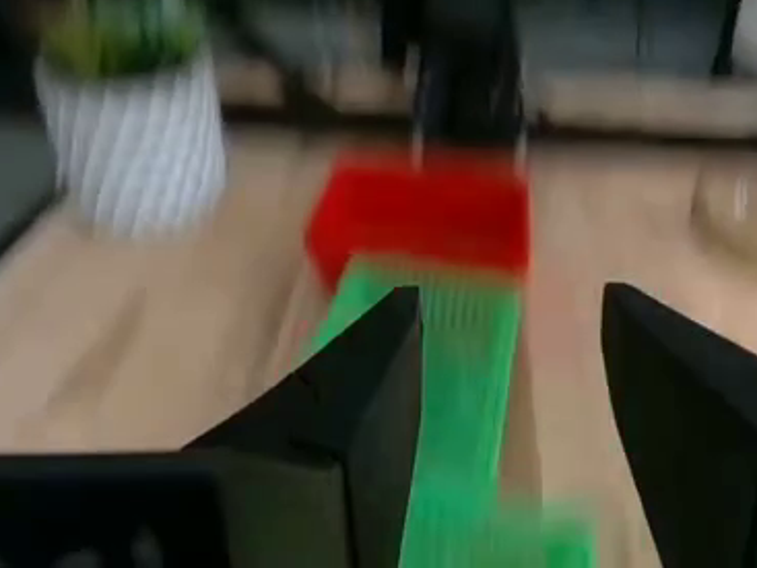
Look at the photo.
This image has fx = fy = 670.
Compared with the jaws, is the red basket at x=440, y=213 on the left or the right? Answer: left
Work out how far the red basket at x=440, y=213 is from the camera's viewpoint. Measure in centimetres. Answer: 55.4
